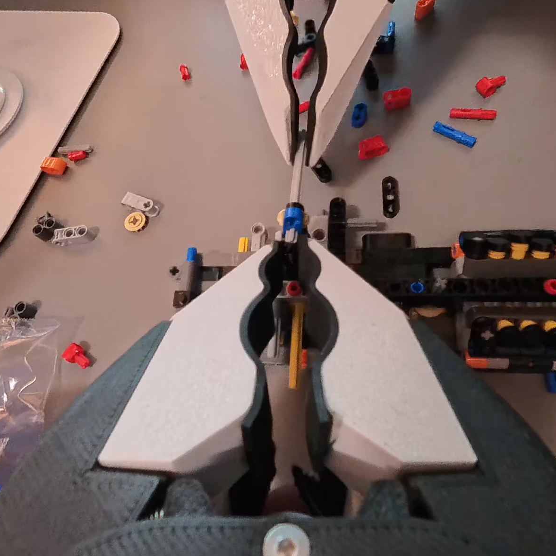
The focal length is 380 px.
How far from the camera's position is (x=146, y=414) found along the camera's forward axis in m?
0.071

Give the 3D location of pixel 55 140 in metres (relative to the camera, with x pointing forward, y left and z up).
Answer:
(0.264, 0.150, 0.092)

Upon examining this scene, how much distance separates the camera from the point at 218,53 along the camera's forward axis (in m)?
0.273

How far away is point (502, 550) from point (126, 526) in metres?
0.051

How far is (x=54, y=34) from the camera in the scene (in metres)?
0.314

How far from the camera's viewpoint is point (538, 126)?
202mm

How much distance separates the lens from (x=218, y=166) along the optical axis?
9.19 inches

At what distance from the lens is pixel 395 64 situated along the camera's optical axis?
23.8 centimetres

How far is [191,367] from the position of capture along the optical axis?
81 mm

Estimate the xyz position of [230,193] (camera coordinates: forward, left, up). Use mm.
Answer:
(224, 27, 48)

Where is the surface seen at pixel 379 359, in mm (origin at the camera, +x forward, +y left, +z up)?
(82, -22, -18)

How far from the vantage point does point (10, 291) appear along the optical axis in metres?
0.226

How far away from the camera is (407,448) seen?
6.4 centimetres

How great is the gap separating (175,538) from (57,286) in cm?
20.7
